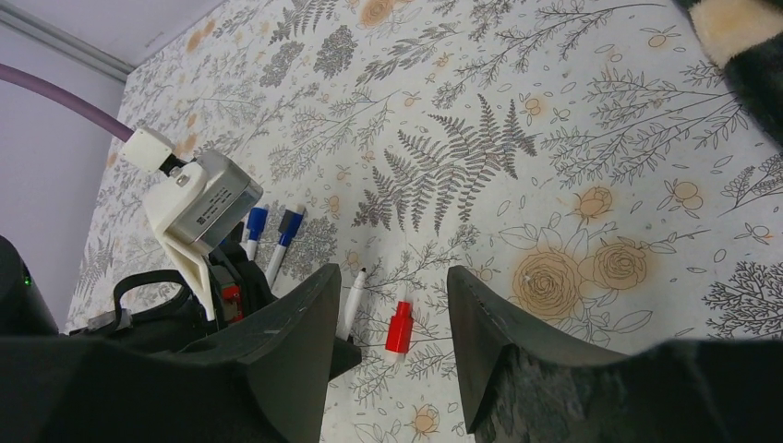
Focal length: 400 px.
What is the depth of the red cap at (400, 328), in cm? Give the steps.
Real span: about 3.4 cm
Edges: (396, 351), (405, 301)
Apparent span = sqrt((405 - 396)^2 + (351 - 301)^2) = 51 px
Distance = focal length * real span / apparent span = 400 * 3.4 / 51 = 26.7 cm
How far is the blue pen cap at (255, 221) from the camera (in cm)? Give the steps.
Real span: about 3.2 cm
Edges: (252, 239), (259, 208)
Apparent span = sqrt((259 - 252)^2 + (239 - 208)^2) = 32 px
Distance = focal length * real span / apparent span = 400 * 3.2 / 32 = 40.0 cm
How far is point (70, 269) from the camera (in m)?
0.680
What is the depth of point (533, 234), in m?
0.251
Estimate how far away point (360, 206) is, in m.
0.338
